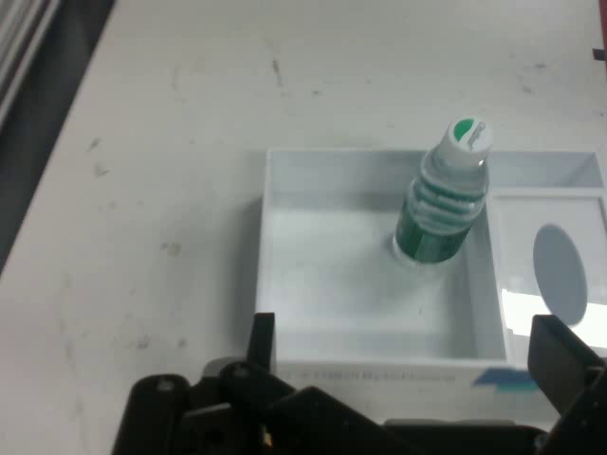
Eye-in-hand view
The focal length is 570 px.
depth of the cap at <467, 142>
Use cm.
about 40.6 centimeters
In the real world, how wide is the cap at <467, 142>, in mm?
about 32 millimeters
